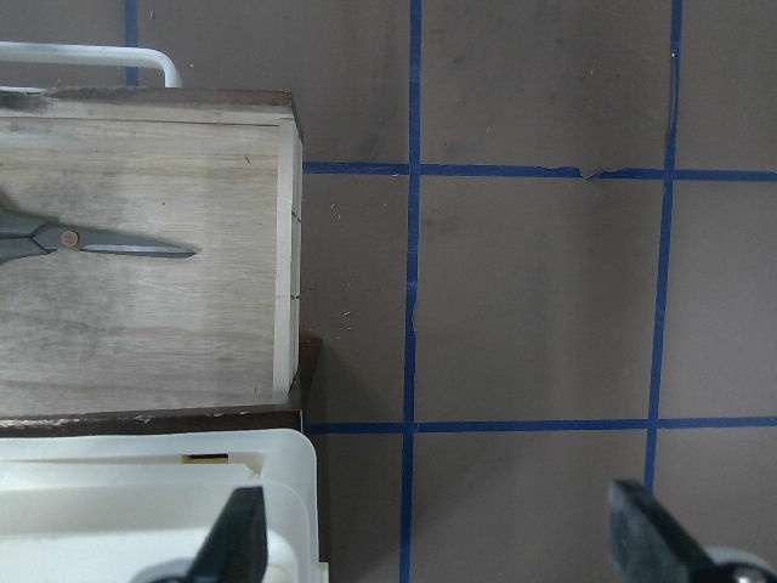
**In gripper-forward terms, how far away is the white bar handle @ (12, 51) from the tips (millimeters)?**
Still 205 mm.

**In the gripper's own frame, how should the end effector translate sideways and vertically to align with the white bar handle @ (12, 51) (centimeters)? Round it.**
Shift 25 cm left and 19 cm up.

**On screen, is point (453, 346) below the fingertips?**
No.

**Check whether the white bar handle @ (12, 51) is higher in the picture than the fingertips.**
Yes.

